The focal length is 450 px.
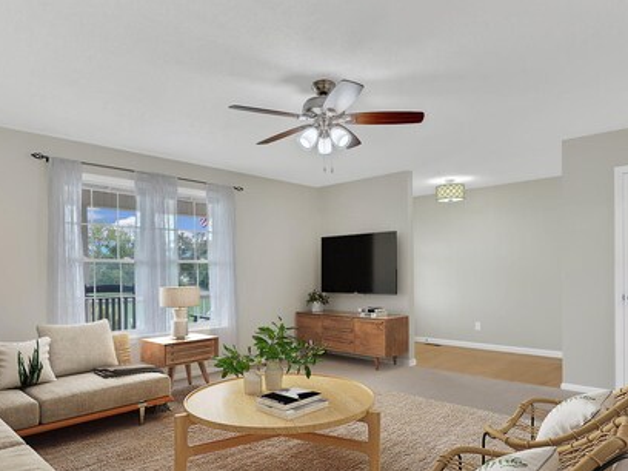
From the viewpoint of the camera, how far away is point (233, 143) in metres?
4.64

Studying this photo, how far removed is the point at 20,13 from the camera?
2.35m

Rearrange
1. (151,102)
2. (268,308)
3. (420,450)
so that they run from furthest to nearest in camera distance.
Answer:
(268,308), (151,102), (420,450)

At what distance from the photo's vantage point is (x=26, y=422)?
2.93 meters

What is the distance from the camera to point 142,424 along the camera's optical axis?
348 cm

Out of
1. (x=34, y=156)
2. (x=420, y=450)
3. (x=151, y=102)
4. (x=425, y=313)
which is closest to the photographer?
(x=420, y=450)

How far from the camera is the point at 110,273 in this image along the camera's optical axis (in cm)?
468

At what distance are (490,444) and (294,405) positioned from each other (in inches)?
58.7

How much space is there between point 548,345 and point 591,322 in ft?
7.51

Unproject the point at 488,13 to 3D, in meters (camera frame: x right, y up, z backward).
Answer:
(0.88, 1.11, -2.38)

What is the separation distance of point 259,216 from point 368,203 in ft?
4.96

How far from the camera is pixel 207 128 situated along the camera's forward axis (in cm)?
414

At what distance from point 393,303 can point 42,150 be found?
4.32 meters

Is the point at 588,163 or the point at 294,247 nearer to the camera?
the point at 588,163

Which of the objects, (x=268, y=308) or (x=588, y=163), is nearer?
(x=588, y=163)

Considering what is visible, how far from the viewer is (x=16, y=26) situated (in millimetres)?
2480

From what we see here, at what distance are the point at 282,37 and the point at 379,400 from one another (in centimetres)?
313

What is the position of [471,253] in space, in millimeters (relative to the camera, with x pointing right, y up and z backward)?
(2527, -303, -7303)

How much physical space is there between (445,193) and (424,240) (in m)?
1.72

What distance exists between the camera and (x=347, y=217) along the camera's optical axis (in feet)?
21.6

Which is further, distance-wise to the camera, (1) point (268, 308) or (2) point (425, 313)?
(2) point (425, 313)

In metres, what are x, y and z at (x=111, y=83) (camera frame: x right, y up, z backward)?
(-1.39, 1.03, -3.20)

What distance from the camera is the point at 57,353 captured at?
362 centimetres
